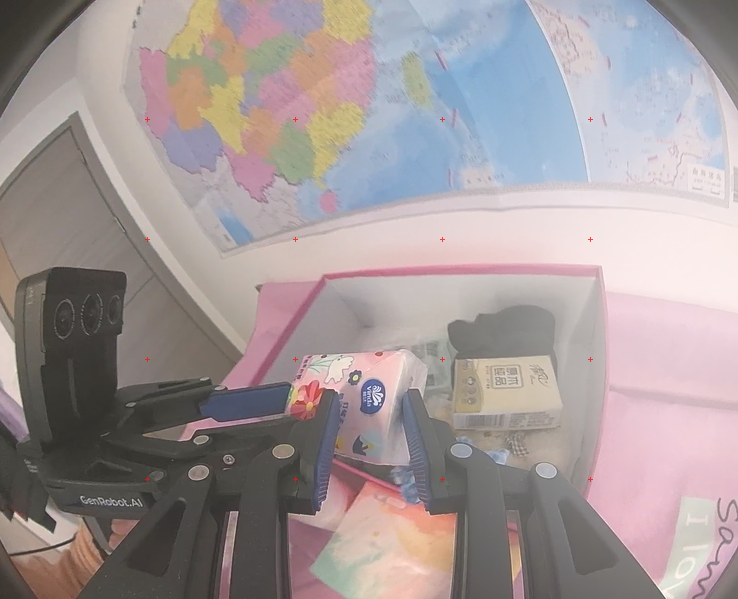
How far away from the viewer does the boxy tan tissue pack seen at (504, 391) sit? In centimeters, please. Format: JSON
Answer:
{"estimate_cm": 16.1}
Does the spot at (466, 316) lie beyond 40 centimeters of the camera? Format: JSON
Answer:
{"estimate": false}
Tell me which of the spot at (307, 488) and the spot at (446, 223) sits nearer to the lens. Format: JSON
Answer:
{"estimate": "spot at (307, 488)"}
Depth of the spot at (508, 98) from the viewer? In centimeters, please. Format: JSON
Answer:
{"estimate_cm": 14.2}
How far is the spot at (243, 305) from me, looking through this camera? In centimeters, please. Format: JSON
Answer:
{"estimate_cm": 91.9}
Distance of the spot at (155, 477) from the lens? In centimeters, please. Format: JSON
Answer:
{"estimate_cm": 6.2}
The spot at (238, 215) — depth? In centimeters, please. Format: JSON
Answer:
{"estimate_cm": 48.3}
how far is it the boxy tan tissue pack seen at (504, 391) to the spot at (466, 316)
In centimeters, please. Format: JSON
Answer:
{"estimate_cm": 11.1}
